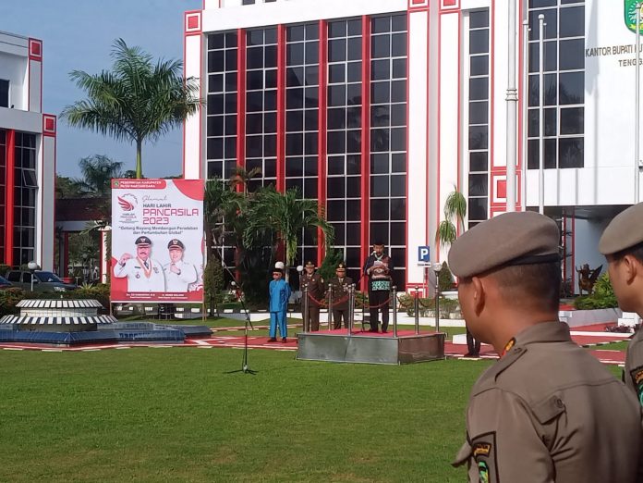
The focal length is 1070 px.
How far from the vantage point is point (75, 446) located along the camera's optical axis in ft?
31.2

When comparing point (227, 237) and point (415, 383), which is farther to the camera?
point (227, 237)

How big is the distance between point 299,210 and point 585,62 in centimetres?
1277

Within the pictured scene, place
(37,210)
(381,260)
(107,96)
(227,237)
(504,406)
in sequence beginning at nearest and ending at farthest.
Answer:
(504,406) → (381,260) → (107,96) → (227,237) → (37,210)

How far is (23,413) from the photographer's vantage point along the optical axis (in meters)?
11.6

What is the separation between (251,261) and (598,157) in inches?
570

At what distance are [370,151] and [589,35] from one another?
34.8 ft

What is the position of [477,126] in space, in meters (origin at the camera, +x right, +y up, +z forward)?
(6.54, 4.84, 44.84)

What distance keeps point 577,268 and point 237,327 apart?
23.7m

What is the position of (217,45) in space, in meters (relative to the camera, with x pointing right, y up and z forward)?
(-4.86, 9.14, 49.88)

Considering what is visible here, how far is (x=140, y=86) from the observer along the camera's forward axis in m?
37.1

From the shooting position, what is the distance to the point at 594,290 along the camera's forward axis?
116 ft

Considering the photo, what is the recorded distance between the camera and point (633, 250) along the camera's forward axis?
10.1 ft

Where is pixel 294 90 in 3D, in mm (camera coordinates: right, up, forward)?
(-1236, 6850, 48375)

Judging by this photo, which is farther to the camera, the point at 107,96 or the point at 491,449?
the point at 107,96

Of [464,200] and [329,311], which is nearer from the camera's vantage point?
[329,311]

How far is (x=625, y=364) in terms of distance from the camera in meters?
3.24

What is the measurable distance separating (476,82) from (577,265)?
39.5 ft

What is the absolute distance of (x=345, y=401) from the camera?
1284cm

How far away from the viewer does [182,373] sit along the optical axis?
16.2 meters

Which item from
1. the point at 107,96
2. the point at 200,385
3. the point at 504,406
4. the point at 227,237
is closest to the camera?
the point at 504,406

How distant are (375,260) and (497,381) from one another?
17.6 m

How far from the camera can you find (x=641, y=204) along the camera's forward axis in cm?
305
